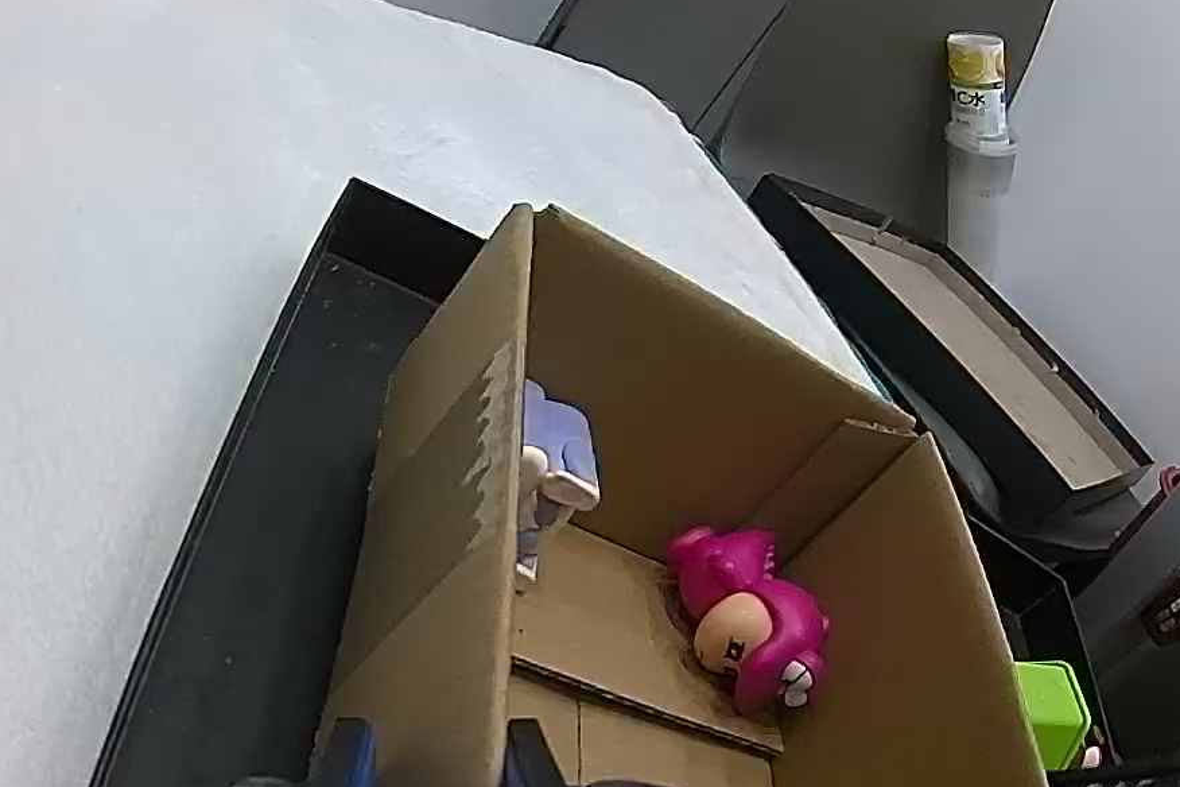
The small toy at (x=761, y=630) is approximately 3.7 cm in width.
